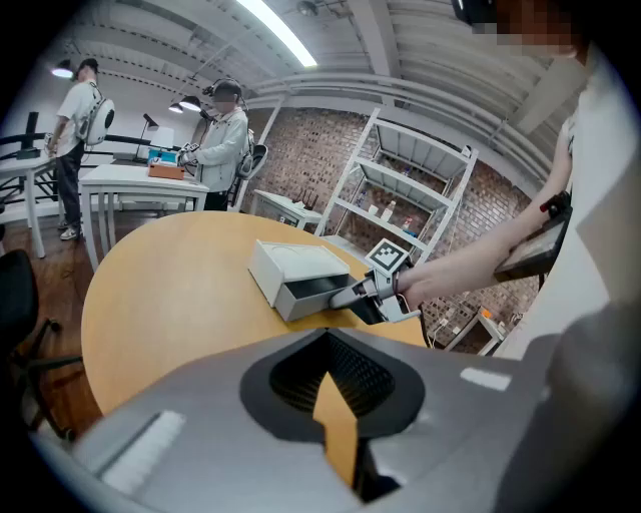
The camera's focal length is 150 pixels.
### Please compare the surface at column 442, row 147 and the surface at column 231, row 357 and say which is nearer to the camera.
The surface at column 231, row 357

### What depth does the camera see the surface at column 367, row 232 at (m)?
About 2.26 meters

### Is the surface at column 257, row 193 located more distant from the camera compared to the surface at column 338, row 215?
No

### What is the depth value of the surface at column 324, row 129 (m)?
About 2.26 meters

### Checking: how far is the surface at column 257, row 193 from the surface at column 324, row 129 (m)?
About 1.78 meters

